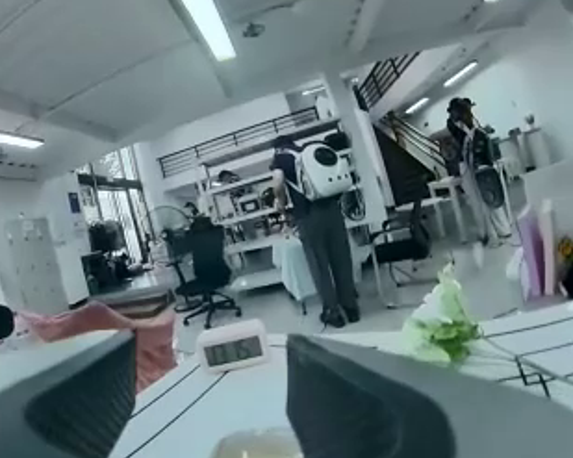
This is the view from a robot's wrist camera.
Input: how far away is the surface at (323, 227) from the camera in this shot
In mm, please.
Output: 2109 mm.
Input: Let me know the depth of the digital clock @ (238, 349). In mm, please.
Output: 509 mm.
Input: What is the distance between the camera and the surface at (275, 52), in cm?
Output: 309.0 cm.
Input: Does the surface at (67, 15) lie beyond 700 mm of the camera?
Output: Yes.
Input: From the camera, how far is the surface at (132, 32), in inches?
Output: 70.4 in.
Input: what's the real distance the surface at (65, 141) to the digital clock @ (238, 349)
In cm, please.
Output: 423.4 cm.
